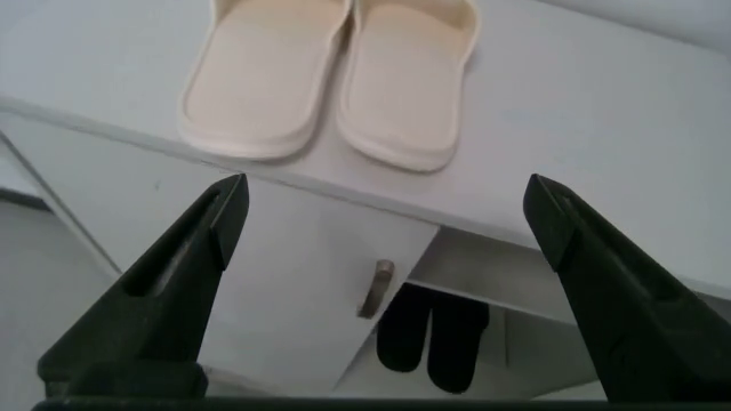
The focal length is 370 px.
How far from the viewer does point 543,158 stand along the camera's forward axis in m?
0.288

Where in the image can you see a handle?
(375, 289)

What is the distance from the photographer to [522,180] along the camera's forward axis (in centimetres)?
26.9

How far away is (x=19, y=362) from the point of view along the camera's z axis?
0.786 m

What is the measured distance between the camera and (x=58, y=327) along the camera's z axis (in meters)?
0.826

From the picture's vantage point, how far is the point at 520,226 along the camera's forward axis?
0.791 feet
